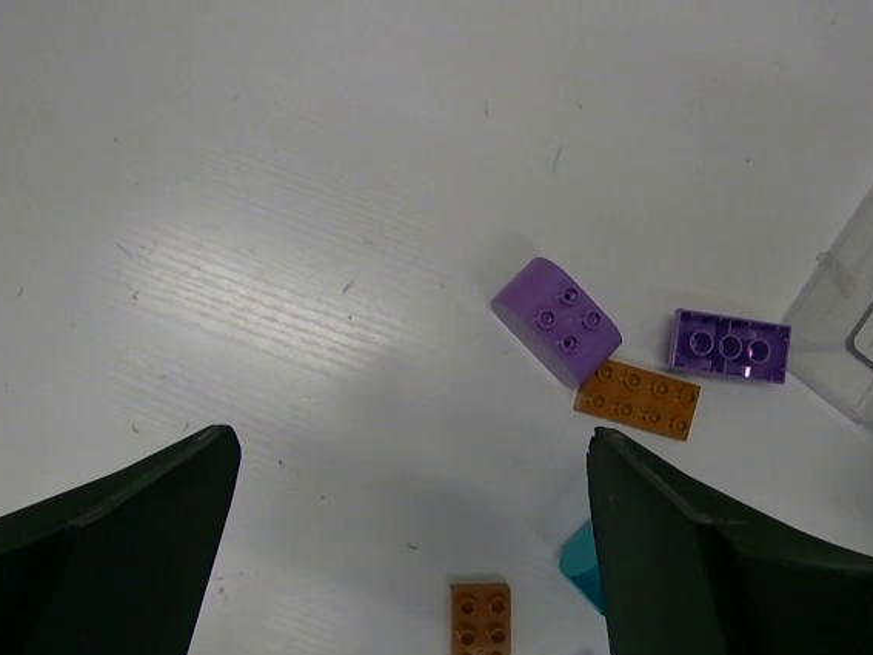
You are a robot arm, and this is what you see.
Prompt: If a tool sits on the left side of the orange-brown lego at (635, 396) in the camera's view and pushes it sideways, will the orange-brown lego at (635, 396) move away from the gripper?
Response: yes

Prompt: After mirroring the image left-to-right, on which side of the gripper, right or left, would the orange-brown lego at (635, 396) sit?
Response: left

